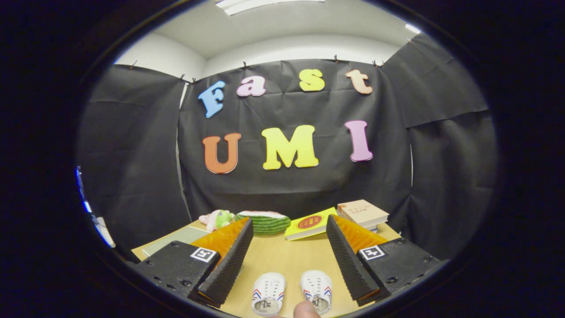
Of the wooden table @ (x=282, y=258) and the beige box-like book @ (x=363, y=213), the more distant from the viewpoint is the beige box-like book.
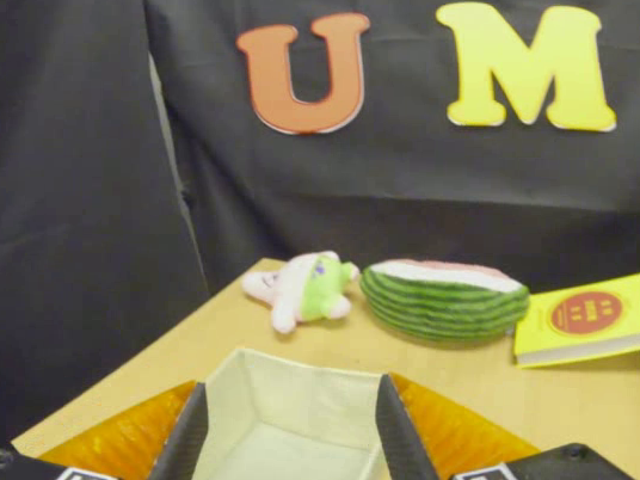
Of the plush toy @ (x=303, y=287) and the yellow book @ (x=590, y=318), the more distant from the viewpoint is the plush toy.
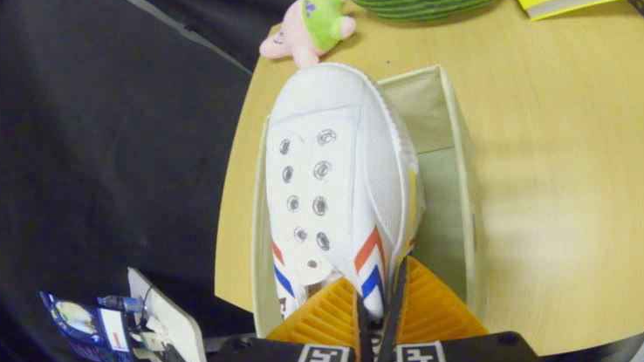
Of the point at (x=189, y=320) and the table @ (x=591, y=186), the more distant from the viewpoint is the point at (x=189, y=320).
